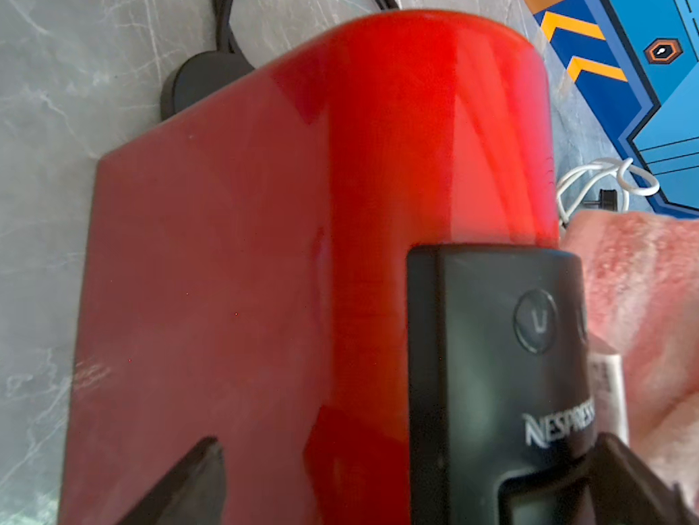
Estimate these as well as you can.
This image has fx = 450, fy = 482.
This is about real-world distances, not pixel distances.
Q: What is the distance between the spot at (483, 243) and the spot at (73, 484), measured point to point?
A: approx. 7.9 in
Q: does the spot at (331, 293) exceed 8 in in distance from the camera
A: no
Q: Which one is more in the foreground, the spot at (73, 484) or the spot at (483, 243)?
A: the spot at (483, 243)
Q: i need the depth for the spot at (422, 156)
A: approx. 3.7 in
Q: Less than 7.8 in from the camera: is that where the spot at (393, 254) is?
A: yes
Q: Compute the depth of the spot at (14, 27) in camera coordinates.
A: approx. 8.3 in
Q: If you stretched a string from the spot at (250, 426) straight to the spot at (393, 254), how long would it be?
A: approx. 2.3 in
